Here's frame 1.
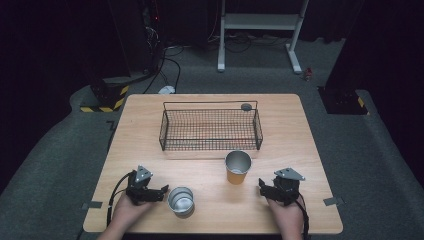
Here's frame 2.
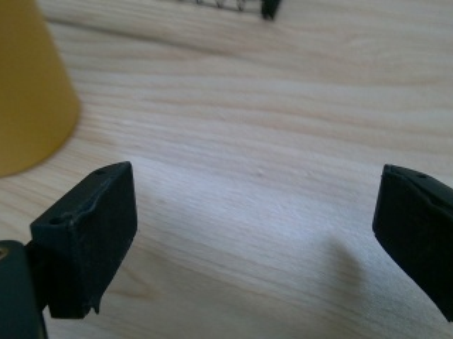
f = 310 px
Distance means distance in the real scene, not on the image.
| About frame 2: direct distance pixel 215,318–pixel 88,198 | 5.8 cm |
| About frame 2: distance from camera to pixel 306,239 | 11.3 cm |
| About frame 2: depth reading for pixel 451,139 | 13.6 cm |
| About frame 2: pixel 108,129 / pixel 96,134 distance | 0.5 cm |
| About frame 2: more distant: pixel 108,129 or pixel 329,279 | pixel 108,129 |
